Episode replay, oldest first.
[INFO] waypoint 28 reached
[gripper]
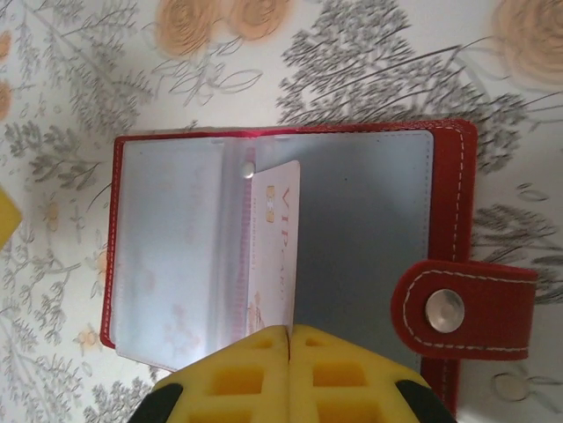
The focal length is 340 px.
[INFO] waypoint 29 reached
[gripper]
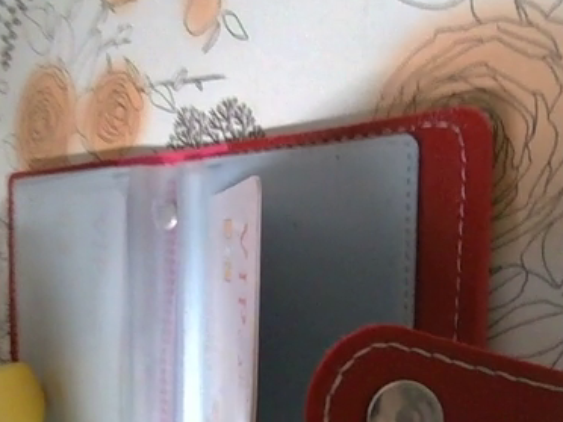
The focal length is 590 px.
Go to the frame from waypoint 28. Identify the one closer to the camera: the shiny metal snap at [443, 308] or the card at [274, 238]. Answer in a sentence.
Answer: For the shiny metal snap at [443, 308] versus the card at [274, 238], closer to the camera is the shiny metal snap.
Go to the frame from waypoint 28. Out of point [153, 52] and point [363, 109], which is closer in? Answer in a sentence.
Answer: When point [153, 52] and point [363, 109] are compared by distance to the camera, the closer is point [363, 109].
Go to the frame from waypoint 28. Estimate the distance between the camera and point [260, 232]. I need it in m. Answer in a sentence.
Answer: Point [260, 232] is at a depth of 0.123 meters.
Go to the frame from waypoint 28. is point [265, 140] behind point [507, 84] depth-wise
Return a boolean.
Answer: True
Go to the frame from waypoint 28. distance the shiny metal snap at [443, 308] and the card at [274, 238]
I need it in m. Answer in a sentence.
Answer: A string stretched from the shiny metal snap at [443, 308] to the card at [274, 238] would measure 0.049 meters.
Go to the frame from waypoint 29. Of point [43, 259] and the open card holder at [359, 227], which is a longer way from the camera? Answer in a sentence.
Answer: Between point [43, 259] and the open card holder at [359, 227], the more distant from the lens is point [43, 259].
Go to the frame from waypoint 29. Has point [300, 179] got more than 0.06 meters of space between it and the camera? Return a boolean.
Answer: True
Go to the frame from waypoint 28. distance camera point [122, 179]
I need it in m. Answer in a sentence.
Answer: The range from the camera to point [122, 179] is 0.176 meters.
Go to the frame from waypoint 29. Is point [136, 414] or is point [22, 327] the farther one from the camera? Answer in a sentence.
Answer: Comparing point [22, 327] and point [136, 414], the more distant object is point [22, 327].
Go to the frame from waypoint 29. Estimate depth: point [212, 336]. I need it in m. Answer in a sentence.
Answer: From the lens, point [212, 336] is about 0.125 meters away.
